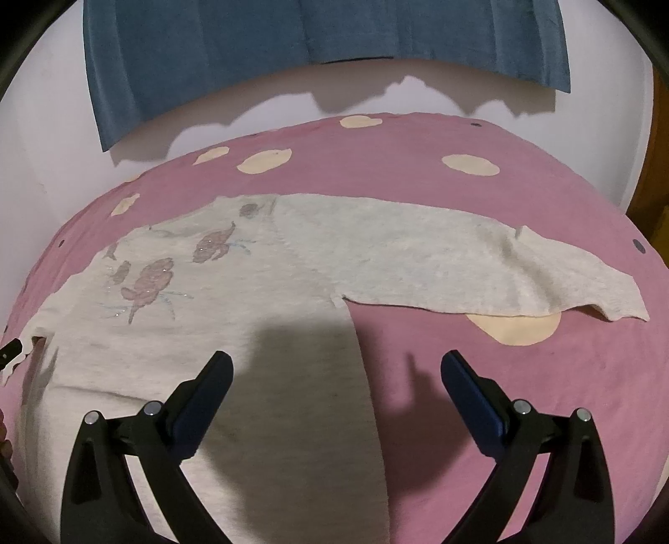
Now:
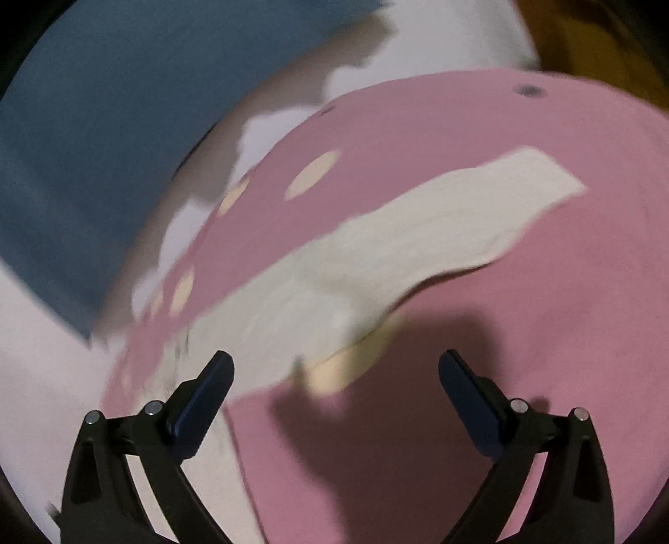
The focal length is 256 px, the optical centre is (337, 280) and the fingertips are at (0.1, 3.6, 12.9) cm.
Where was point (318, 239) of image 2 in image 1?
[498, 222]
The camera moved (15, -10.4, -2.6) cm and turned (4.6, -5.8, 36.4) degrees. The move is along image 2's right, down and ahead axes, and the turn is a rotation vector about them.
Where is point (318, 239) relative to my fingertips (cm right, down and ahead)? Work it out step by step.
In image 1: (498, 222)
Lens distortion: too large to triangulate
Depth by eye ≈ 26.6 cm
Right of the camera = (x − centre x) × depth ÷ focal length = (318 − 337) × 26.6 ÷ 256 = -2.0 cm
Down from the camera = (y − centre y) × depth ÷ focal length = (239 − 280) × 26.6 ÷ 256 = -4.3 cm
From the fingertips = (right, down, depth) − fingertips = (-2.0, -4.3, 26.6) − (0.1, 3.6, 12.9) = (-2.1, -7.9, 13.7) cm
Between the fingers? no
